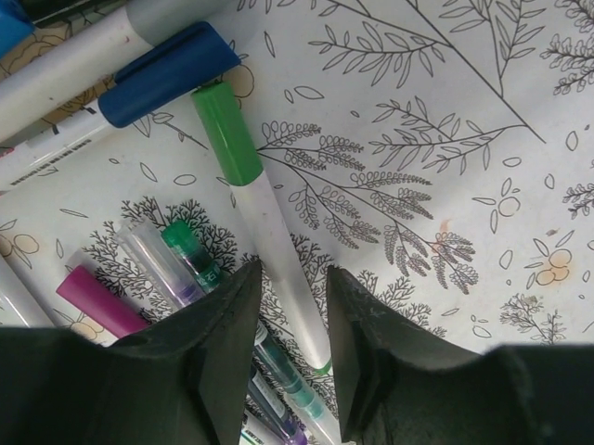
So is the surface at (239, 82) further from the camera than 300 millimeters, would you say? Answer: no
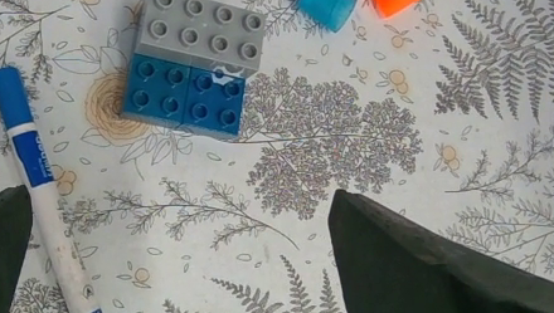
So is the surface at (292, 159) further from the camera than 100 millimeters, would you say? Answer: yes
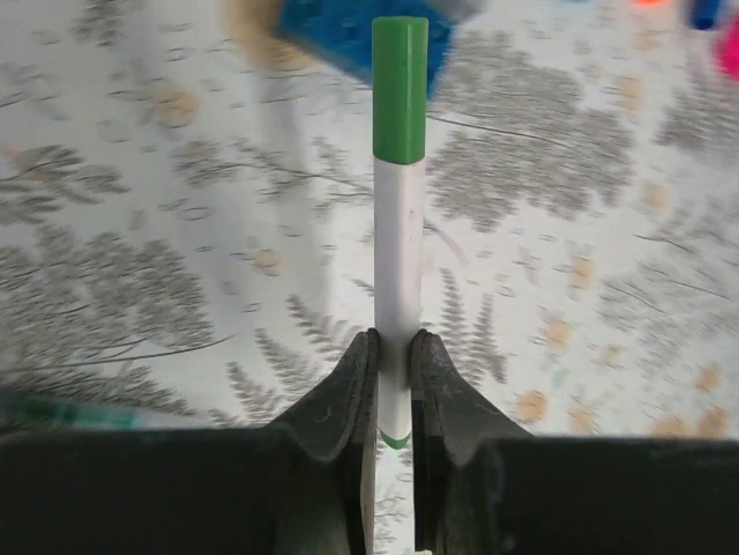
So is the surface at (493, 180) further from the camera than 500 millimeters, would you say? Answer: no
